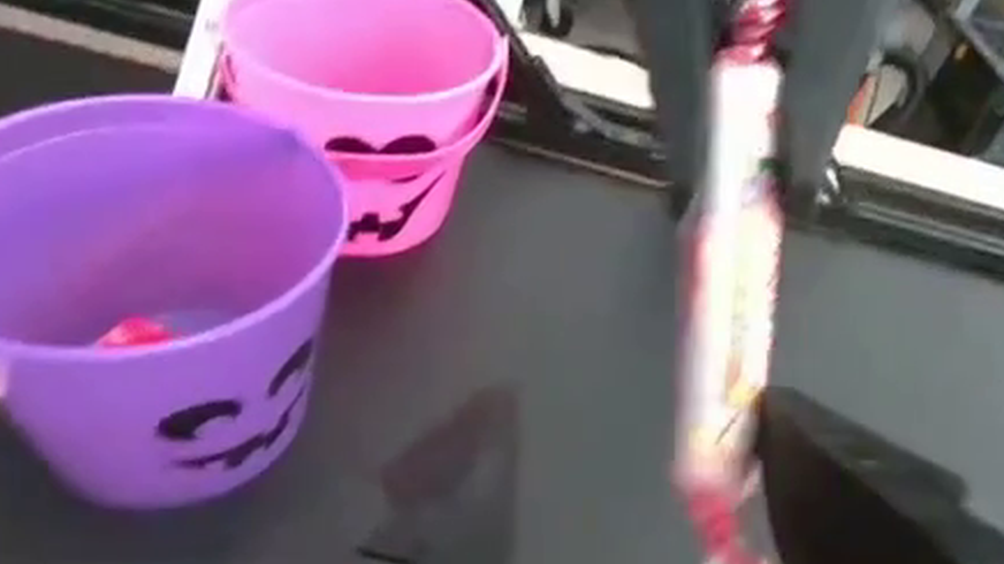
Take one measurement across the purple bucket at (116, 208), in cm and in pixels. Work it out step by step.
Actual size: about 15.3 cm
Edges: (60, 476), (142, 97)
Size in pixels = sqrt((142 - 60)^2 + (476 - 97)^2) = 388 px
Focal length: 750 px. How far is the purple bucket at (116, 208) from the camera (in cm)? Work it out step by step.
Distance from the camera = focal length * actual size / size in pixels = 750 * 15.3 / 388 = 29.6 cm
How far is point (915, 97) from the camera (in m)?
2.23
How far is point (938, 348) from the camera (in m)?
0.49
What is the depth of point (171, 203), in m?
0.33
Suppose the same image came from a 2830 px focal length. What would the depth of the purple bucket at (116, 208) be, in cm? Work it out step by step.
Distance from the camera = focal length * actual size / size in pixels = 2830 * 15.3 / 388 = 111.6 cm
